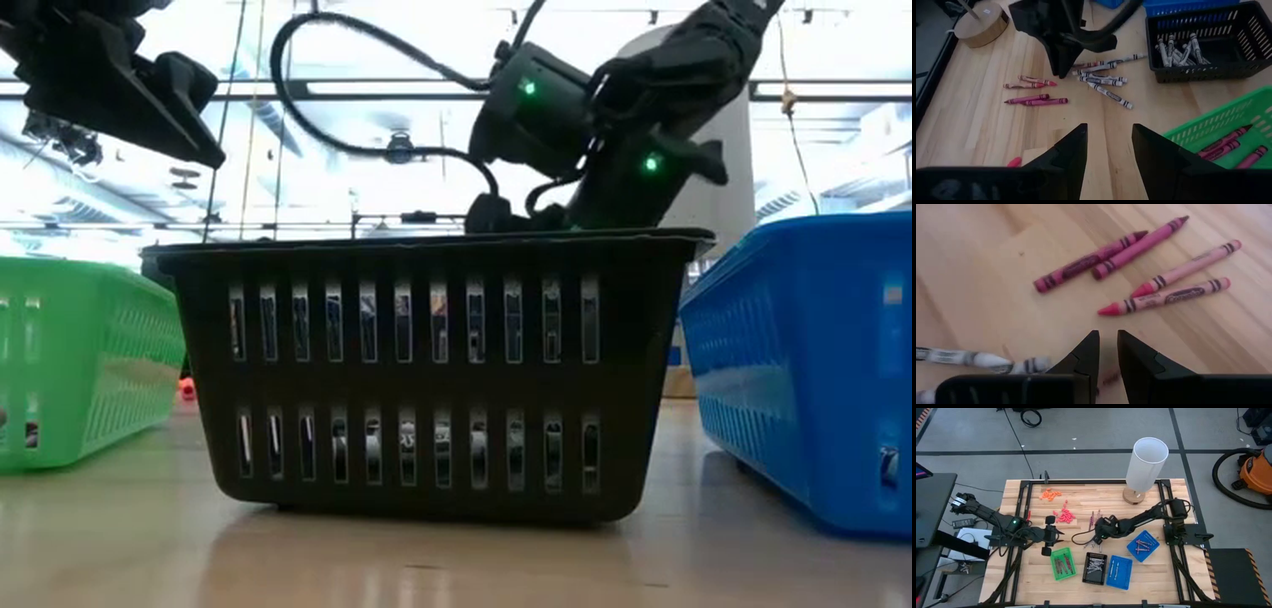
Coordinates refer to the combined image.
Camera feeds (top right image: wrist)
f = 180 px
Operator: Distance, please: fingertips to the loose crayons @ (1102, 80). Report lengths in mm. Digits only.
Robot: 205
